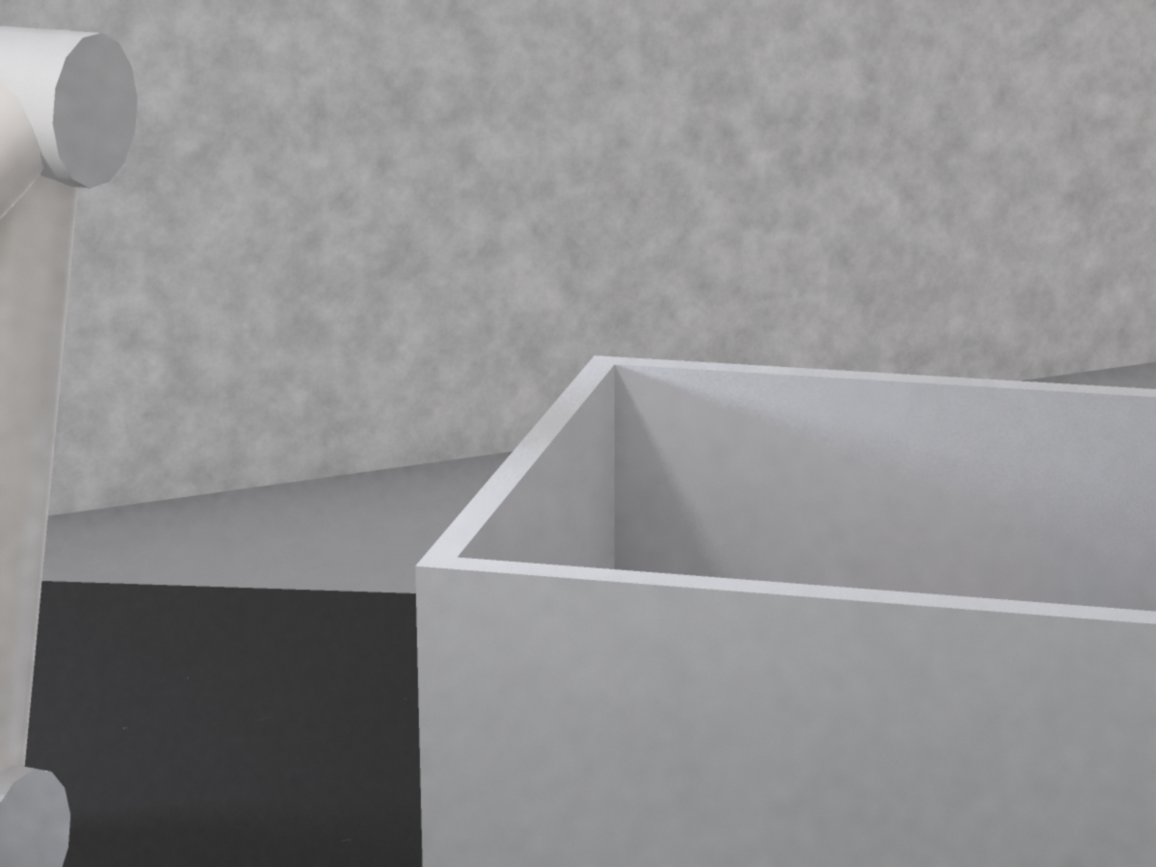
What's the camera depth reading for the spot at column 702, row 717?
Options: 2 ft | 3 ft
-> 3 ft
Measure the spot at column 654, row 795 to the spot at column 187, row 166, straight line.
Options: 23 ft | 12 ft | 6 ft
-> 12 ft
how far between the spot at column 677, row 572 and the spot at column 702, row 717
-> 1 ft
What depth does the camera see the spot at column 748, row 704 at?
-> 3 ft
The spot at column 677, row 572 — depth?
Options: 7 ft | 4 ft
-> 4 ft
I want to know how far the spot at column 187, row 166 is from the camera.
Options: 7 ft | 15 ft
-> 15 ft
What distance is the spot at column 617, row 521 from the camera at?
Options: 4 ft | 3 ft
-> 4 ft
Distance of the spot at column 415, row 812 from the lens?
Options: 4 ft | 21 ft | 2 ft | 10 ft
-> 4 ft
